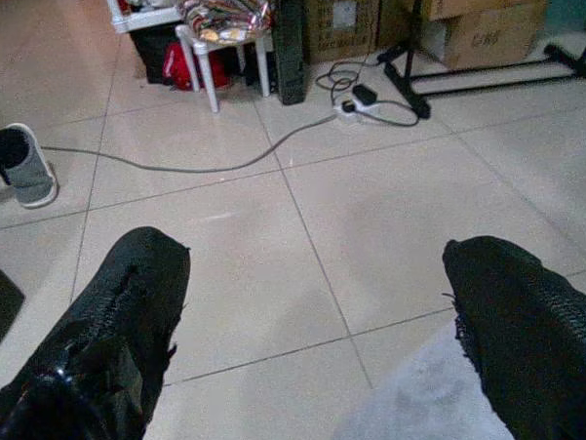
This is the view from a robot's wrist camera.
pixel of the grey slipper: (23, 174)
